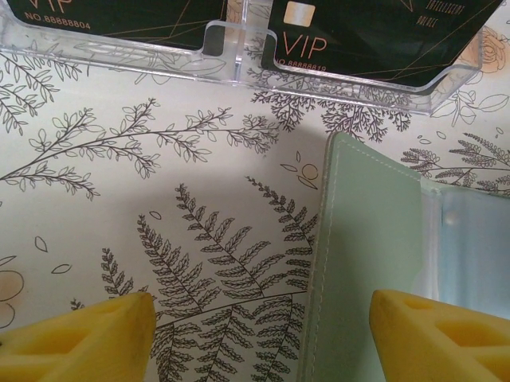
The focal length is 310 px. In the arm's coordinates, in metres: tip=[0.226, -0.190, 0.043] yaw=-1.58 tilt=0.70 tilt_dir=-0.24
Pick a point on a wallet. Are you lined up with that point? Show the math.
Wallet: pixel (401, 231)
Spot straight below the gripper: (248, 295)
Error right in the picture ~ 0.063 m
Error up in the picture ~ 0.025 m
Picture right, in the arm's axes = (cos(yaw), sin(yaw)) = (cos(-1.58), sin(-1.58)) = (-0.009, -1.000)
Picture up, in the arm's axes = (-sin(yaw), cos(yaw)) = (1.000, -0.009)
Move = error right * picture right + error up * picture up = 0.063 * (-0.009, -1.000) + 0.025 * (1.000, -0.009) = (0.024, -0.063) m
Goal = tip + move = (0.226, -0.190) + (0.024, -0.063) = (0.250, -0.253) m
Distance to move = sqrt(0.024**2 + (-0.063)**2) = 0.067 m
Lined up (within 0.02 m)? 0.067 >= 0.02, so no
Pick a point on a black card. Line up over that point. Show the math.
Black card: pixel (395, 41)
Spot straight below the gripper: (248, 295)
Error right in the picture ~ 0.059 m
Error up in the picture ~ 0.103 m
Picture right, in the arm's axes = (cos(yaw), sin(yaw)) = (cos(-1.58), sin(-1.58)) = (-0.009, -1.000)
Picture up, in the arm's axes = (-sin(yaw), cos(yaw)) = (1.000, -0.009)
Move = error right * picture right + error up * picture up = 0.059 * (-0.009, -1.000) + 0.103 * (1.000, -0.009) = (0.102, -0.060) m
Goal = tip + move = (0.226, -0.190) + (0.102, -0.060) = (0.328, -0.250) m
Distance to move = sqrt(0.102**2 + (-0.060)**2) = 0.118 m
Already lined up (within 0.02 m)? 0.118 >= 0.02, so no
